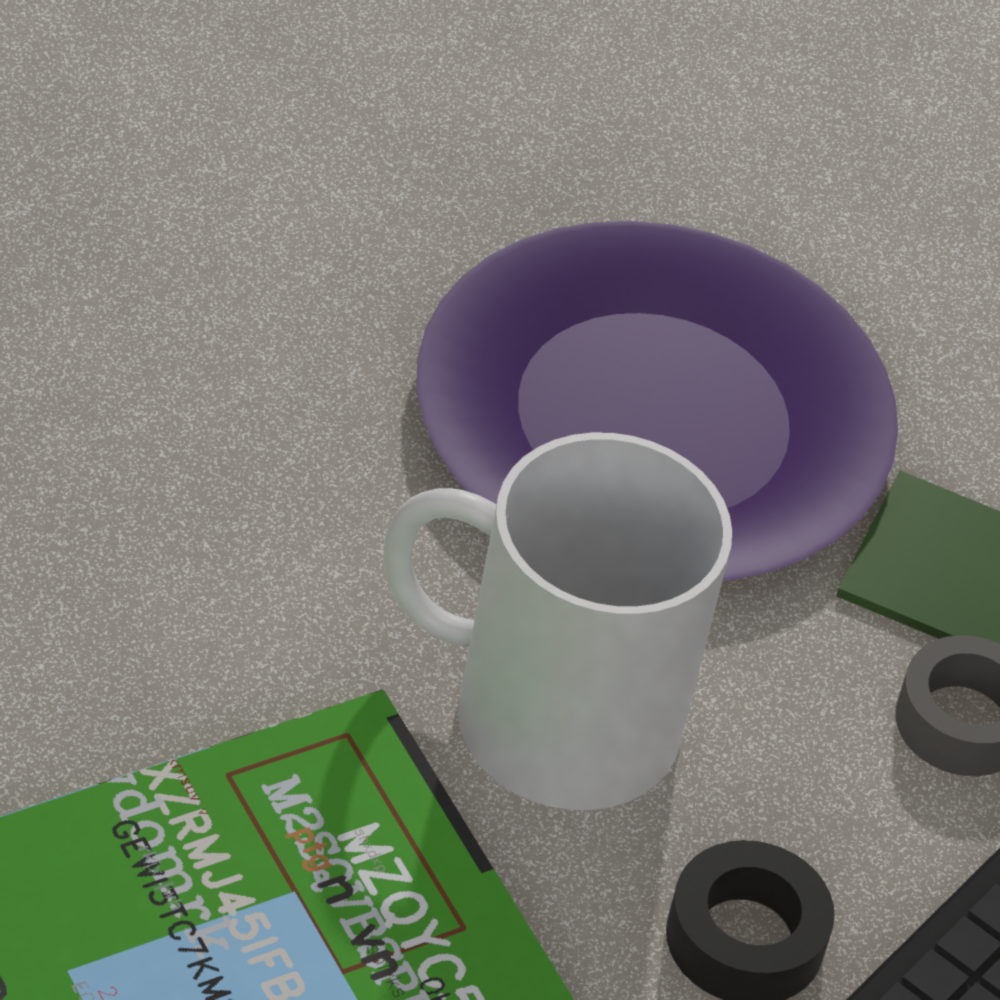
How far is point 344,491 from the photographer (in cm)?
156.5

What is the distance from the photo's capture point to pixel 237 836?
4.735 ft

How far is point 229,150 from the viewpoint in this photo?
5.487 ft

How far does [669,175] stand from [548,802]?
1.042ft

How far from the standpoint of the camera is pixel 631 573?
4.922ft

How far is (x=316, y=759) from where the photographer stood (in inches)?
57.82

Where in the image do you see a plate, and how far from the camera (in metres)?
[666,375], 1.618 metres

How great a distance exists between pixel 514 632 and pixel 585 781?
70 millimetres

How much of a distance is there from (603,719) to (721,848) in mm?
60

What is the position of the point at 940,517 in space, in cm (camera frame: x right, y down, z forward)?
(16.2, 0.6, 158.7)

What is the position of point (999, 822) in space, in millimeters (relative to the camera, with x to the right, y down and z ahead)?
(174, 112, 1503)

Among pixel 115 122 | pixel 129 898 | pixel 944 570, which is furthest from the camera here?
pixel 115 122

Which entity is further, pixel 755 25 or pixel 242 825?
pixel 755 25

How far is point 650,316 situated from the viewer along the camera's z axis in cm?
163.7

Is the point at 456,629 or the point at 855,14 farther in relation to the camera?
the point at 855,14

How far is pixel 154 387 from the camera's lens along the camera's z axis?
1.587m

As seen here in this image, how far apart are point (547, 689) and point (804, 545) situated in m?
0.158

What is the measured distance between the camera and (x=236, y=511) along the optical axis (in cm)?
155.3
